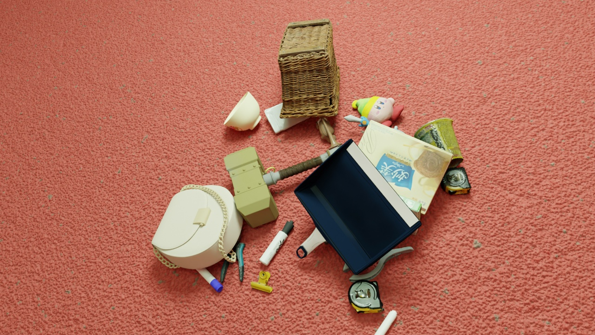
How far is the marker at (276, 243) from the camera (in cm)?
104.7
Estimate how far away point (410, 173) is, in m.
0.971
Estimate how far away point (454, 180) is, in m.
1.007
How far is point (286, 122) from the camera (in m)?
1.224
